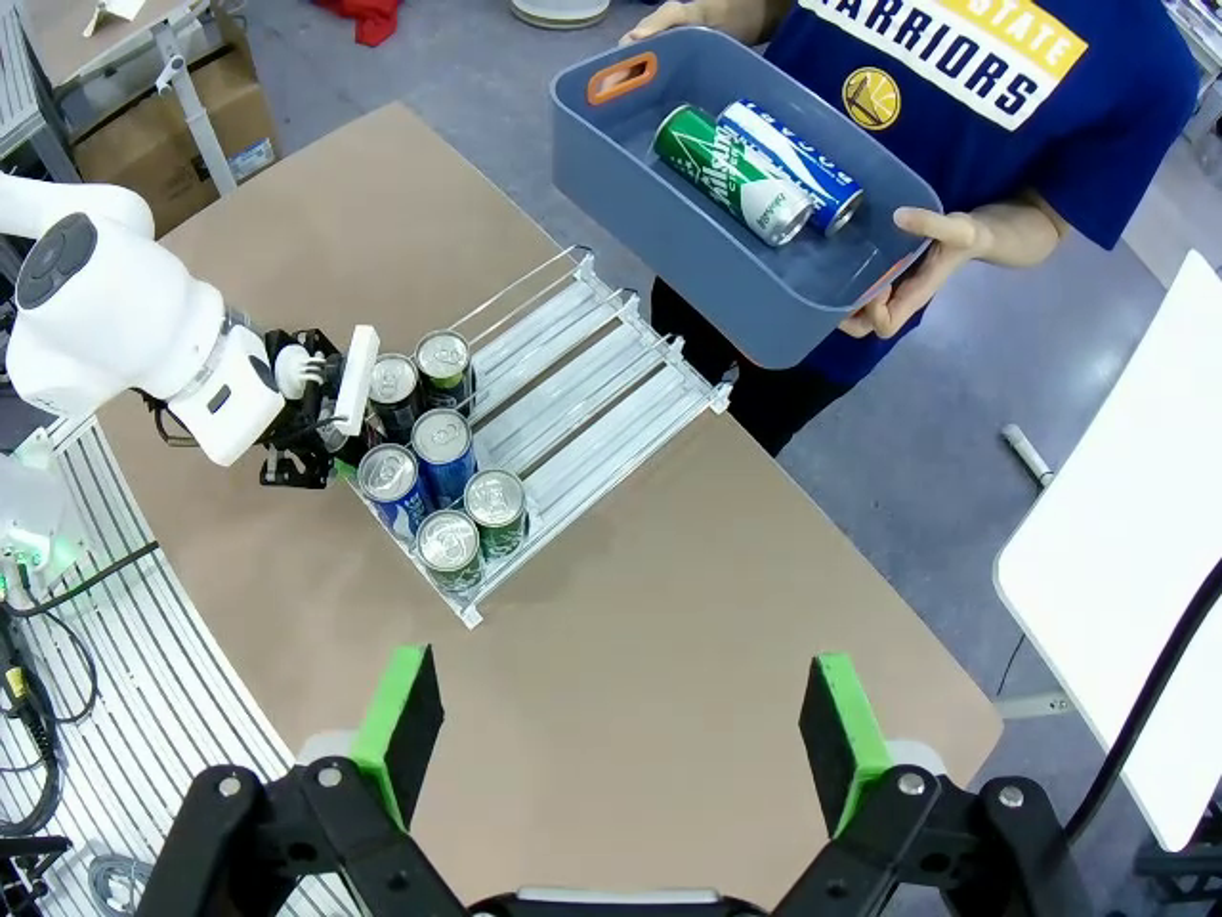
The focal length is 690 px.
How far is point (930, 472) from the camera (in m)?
1.836
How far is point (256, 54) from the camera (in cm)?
207.3
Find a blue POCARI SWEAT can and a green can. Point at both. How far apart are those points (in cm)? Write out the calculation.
Blue POCARI SWEAT can: at (388, 478), depth ~ 55.4 cm
Green can: at (701, 151), depth ~ 50.5 cm
Offset across the image ~ 36.9 cm
Depth offset = 55.4 - 50.5 = 4.9 cm
Total distance = sqrt(offset across the image**2 + depth offset**2) = sqrt(36.9**2 + 4.9**2) = 37.2 cm
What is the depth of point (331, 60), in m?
2.060
